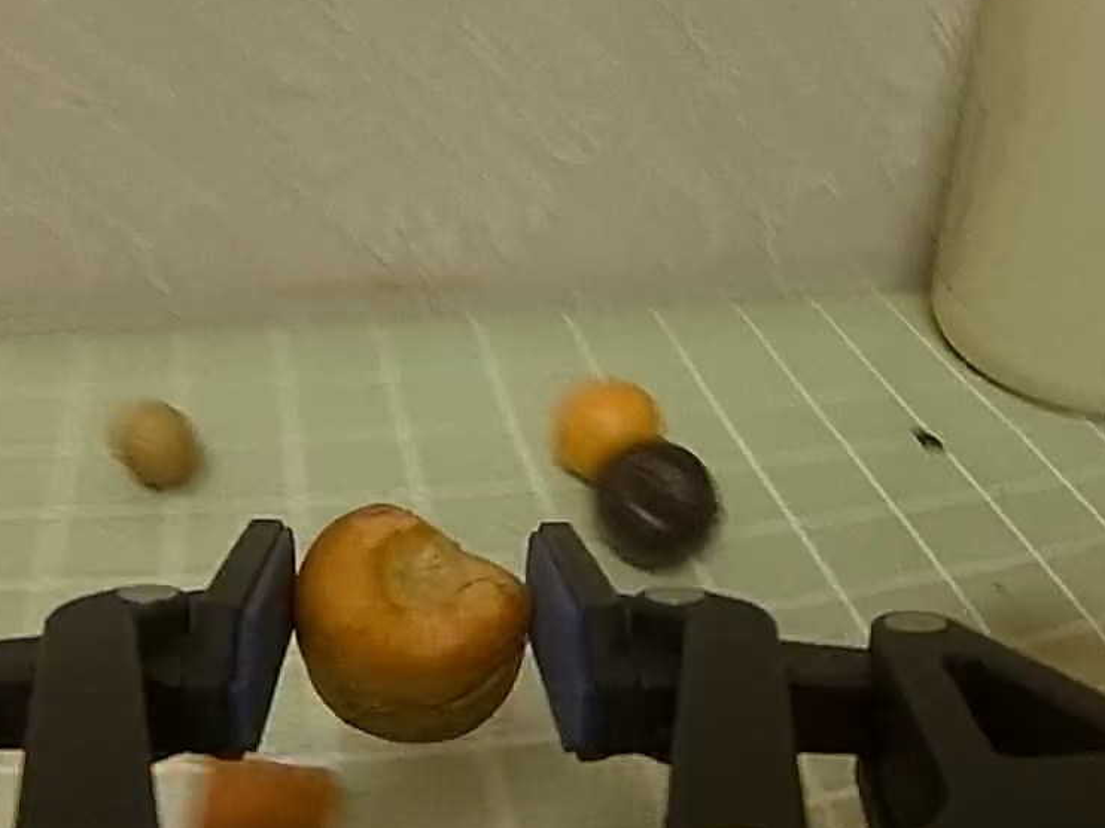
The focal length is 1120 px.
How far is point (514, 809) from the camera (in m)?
0.233
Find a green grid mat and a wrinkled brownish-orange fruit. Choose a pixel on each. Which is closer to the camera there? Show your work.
Green grid mat: pixel (815, 405), depth ≈ 39.0 cm
Wrinkled brownish-orange fruit: pixel (408, 639), depth ≈ 12.7 cm
Comparison: 12.7 < 39.0
Answer: wrinkled brownish-orange fruit
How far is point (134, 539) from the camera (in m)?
0.317
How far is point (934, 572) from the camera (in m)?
0.304
